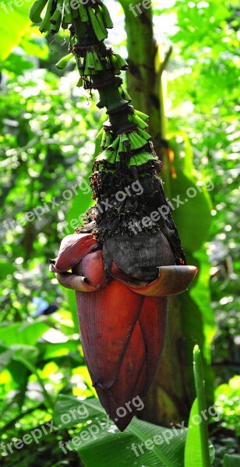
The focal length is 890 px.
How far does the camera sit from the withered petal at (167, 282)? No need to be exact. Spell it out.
One hundred ten centimetres
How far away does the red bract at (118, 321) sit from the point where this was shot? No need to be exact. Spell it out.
One hundred eleven centimetres
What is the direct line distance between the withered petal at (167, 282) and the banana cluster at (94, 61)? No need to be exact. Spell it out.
Twenty-nine centimetres
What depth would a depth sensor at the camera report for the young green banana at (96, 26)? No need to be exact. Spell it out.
One hundred twelve centimetres
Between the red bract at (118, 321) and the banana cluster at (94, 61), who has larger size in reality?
The red bract
